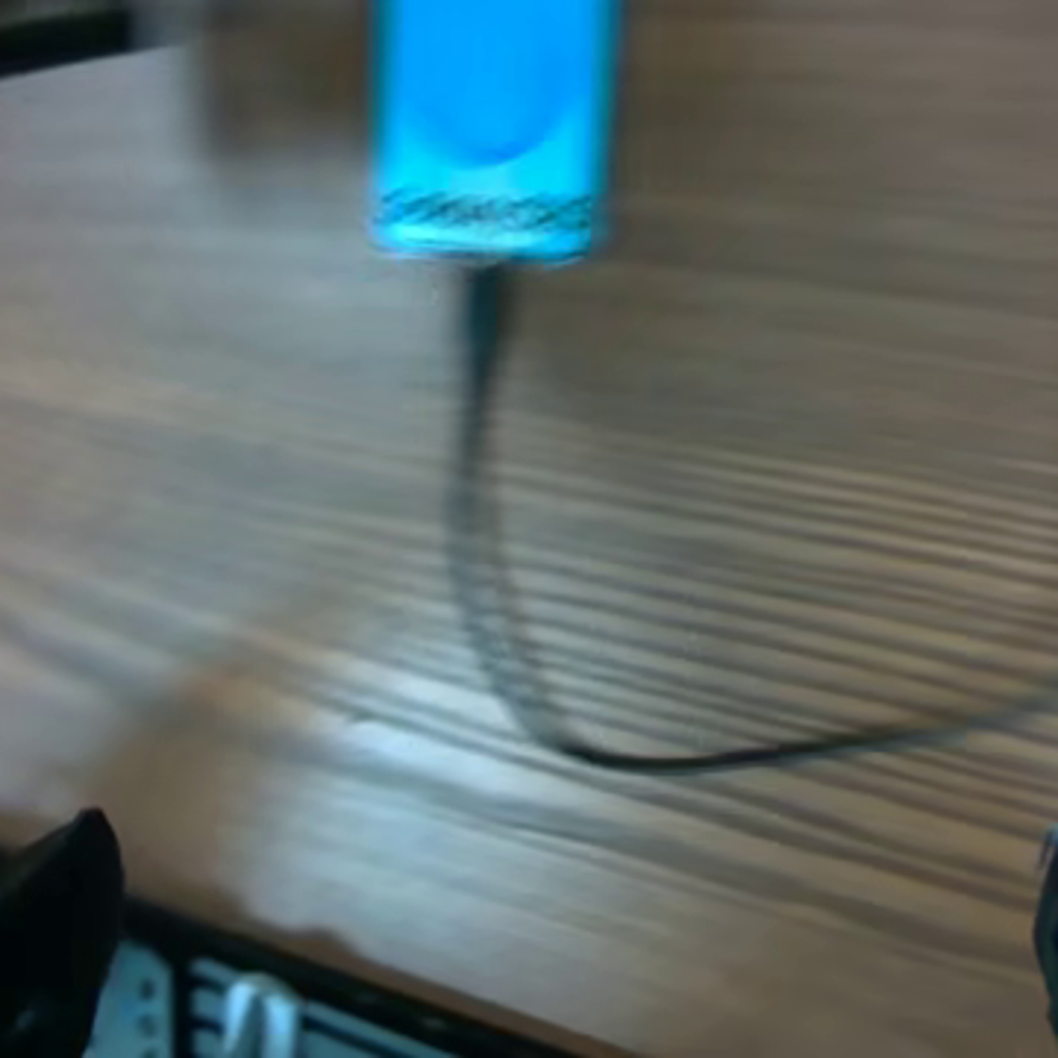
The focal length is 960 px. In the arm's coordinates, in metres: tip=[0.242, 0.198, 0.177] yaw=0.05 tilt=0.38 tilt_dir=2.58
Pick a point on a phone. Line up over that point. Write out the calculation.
Phone: at (495, 119)
Going straight down, the gripper lands at: (793, 516)
Error right in the image ≈ -0.088 m
Error up in the image ≈ 0.110 m
Image right, in the arm's axes = (cos(yaw), sin(yaw)) = (cos(0.05), sin(0.05)) = (0.999, 0.050)
Image up, in the arm's axes = (-sin(yaw), cos(yaw)) = (-0.050, 0.999)
Move = error right × image right + error up × image up = -0.088 × (0.999, 0.050) + 0.110 × (-0.050, 0.999) = (-0.093, 0.105) m
Goal = tip + move = (0.242, 0.198) + (-0.093, 0.105) = (0.149, 0.303) m
Distance to move = √((-0.093)² + 0.105²) = 0.140 m
Lined up to begin with (within 0.02 m)? 0.140 ≥ 0.02, so no
